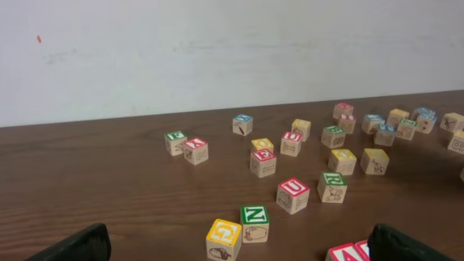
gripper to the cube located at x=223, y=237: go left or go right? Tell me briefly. The answer is left.
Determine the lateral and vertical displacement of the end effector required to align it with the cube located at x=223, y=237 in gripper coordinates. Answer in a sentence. Move the gripper 13 mm to the left and 129 mm down.
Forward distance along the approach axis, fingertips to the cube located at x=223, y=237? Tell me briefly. Still 128 mm.
